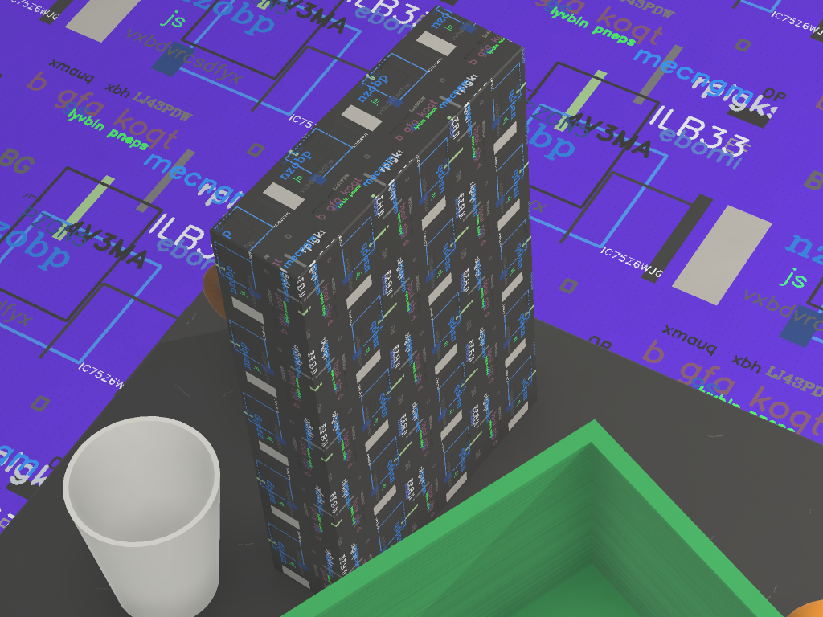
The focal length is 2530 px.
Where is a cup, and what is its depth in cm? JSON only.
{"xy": [149, 502], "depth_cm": 139.8}
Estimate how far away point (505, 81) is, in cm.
123.6
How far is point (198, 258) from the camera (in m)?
2.705
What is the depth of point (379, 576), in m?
1.259
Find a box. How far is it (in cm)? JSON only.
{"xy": [385, 299], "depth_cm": 123.8}
